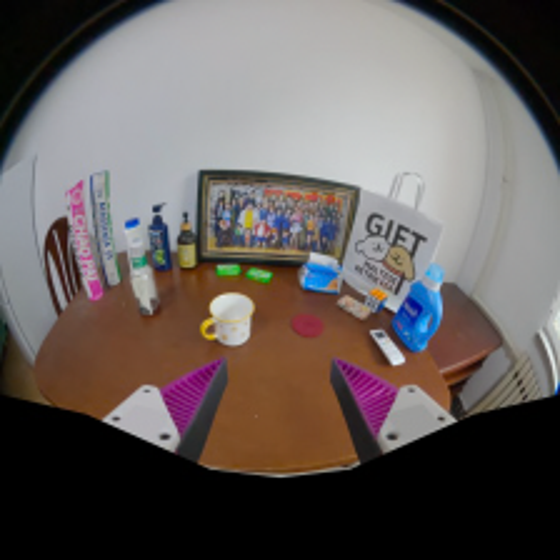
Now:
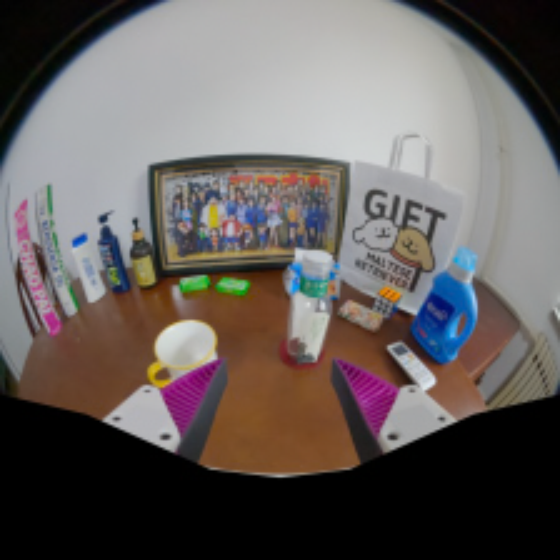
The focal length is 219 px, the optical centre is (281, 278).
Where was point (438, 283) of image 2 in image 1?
[413, 289]
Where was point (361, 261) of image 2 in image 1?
[359, 267]
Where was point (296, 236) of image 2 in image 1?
[311, 242]
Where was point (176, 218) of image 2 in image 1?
[217, 216]
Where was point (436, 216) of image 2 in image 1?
[419, 239]
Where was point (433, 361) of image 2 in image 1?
[406, 348]
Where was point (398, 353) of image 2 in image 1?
[378, 337]
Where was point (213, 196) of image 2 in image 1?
[250, 202]
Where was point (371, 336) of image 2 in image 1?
[359, 323]
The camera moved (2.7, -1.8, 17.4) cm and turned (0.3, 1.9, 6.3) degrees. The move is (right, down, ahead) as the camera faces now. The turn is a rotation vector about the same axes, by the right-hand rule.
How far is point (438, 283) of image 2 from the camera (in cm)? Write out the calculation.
Same point in image 1: (413, 289)
Lens distortion: too large to triangulate
Depth ≈ 35.4 cm
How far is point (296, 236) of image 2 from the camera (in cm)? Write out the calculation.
Same point in image 1: (311, 242)
Lens distortion: small
Without the rotation = (311, 242) rotated by (-0.3, -1.9, -6.3) degrees = (300, 241)
Disparity in y = 241 − 236 = 5 px, too small to triangulate
Depth ≈ 65.8 cm
